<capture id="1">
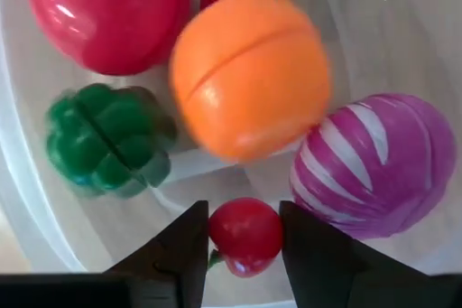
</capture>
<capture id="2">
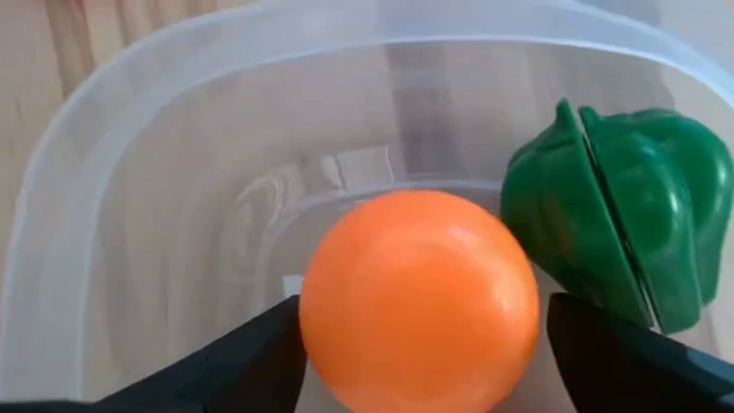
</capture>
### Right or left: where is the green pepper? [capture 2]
right

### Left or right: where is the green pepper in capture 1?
left

